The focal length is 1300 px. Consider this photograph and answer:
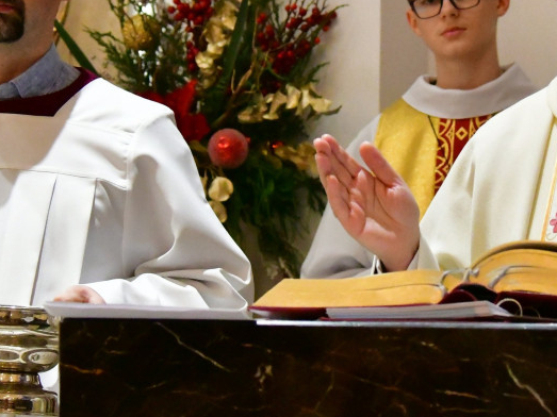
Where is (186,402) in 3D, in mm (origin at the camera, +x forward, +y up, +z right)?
(1500, -222, -104)

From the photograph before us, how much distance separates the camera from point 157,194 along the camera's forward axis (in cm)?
295

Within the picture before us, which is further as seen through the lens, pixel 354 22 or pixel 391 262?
pixel 354 22

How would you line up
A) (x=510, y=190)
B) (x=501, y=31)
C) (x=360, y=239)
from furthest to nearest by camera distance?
(x=501, y=31), (x=510, y=190), (x=360, y=239)

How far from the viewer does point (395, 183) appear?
2176mm

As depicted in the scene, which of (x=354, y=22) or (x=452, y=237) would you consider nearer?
(x=452, y=237)

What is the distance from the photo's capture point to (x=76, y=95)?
3089 millimetres

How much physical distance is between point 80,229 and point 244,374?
1.48 metres

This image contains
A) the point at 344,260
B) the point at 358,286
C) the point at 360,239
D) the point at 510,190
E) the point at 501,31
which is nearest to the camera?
the point at 358,286

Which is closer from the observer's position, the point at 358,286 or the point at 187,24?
the point at 358,286

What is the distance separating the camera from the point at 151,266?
290cm

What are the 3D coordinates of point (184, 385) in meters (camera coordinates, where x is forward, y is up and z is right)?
(1.50, -0.20, -0.11)

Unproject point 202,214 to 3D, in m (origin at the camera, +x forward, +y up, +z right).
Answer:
(2.96, -0.01, -0.17)

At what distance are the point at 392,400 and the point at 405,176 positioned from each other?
2812 mm

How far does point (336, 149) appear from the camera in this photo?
2.16 m

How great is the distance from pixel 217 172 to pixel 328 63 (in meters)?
0.61

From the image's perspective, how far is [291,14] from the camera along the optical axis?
4.48 metres

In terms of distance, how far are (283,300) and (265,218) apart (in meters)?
2.76

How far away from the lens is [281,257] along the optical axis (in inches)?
177

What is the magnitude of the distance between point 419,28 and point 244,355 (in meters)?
2.81

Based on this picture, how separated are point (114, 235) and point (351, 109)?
1.73 meters

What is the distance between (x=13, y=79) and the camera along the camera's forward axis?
3.08m

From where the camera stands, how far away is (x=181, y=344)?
4.96 feet
